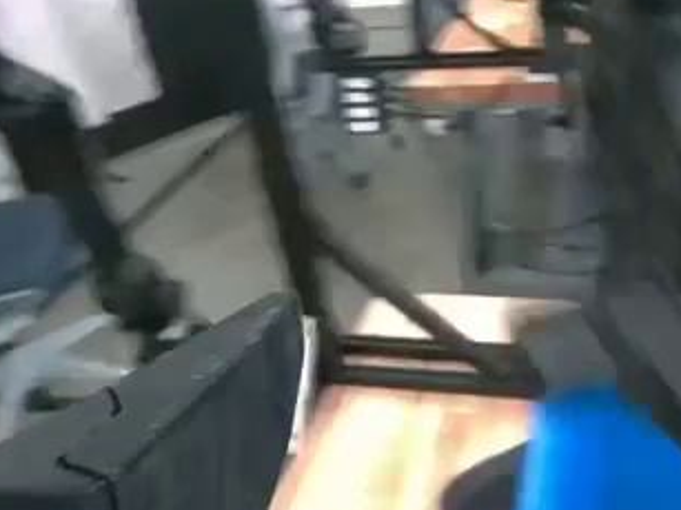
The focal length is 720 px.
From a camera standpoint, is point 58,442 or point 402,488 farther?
point 402,488

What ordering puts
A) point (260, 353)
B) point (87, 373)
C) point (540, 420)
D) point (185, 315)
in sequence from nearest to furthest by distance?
point (260, 353) → point (540, 420) → point (185, 315) → point (87, 373)

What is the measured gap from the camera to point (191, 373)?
83mm

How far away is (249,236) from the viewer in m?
3.116

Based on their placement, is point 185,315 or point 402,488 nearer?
point 402,488

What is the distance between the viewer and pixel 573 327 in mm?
249

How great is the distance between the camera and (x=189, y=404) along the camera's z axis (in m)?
0.077

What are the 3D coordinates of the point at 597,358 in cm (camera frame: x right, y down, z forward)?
(9.0, 3.7, 24.6)

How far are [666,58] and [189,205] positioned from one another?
3324 mm

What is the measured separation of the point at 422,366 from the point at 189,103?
3.325 metres

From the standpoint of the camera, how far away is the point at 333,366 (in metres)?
0.911

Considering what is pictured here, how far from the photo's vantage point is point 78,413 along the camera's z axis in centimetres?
7.6

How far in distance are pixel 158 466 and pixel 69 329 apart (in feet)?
8.383

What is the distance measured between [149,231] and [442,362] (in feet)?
8.556

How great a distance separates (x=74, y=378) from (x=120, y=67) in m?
1.901

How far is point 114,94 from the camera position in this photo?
147.08 inches

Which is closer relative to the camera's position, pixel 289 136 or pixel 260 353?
pixel 260 353

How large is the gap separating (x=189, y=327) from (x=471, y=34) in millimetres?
1377

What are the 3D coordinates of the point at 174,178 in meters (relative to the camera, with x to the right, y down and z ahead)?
(-0.798, -0.385, 3.739)

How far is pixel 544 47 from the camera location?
71.89 inches

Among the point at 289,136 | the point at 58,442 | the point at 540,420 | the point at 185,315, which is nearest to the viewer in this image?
the point at 58,442

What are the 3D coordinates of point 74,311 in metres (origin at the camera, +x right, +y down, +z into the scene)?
(-0.900, 0.187, 2.720)

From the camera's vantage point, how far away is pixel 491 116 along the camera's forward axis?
1.789 m
